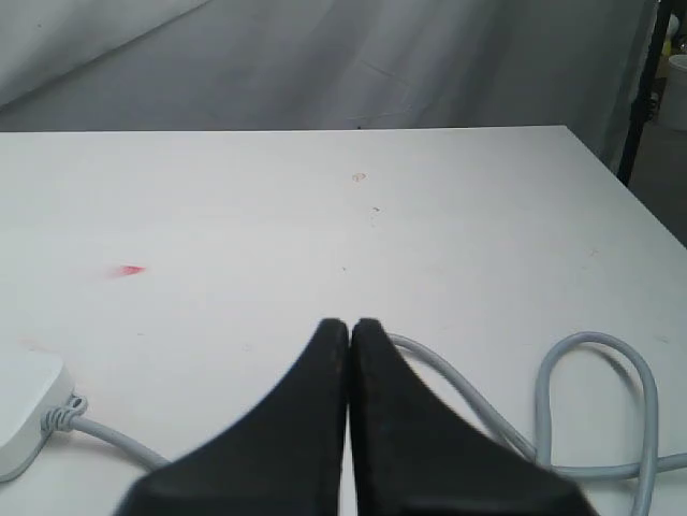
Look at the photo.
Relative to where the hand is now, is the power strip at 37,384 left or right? The power strip at 37,384 is positioned to the gripper's left.
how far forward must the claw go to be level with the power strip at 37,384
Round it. The remaining forward travel before the fingers are even with the power strip at 37,384 is 15 centimetres.
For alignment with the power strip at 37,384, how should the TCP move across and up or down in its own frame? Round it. To center the power strip at 37,384 on the tool axis, the gripper moves 17 centimetres left and 11 centimetres down.
